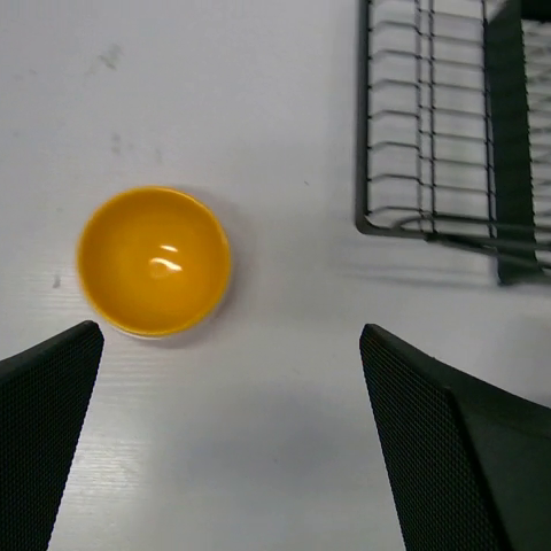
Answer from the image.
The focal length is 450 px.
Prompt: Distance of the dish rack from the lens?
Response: around 449 mm

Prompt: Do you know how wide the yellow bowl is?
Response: around 110 mm

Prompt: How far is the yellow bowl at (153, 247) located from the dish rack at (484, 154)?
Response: around 342 mm

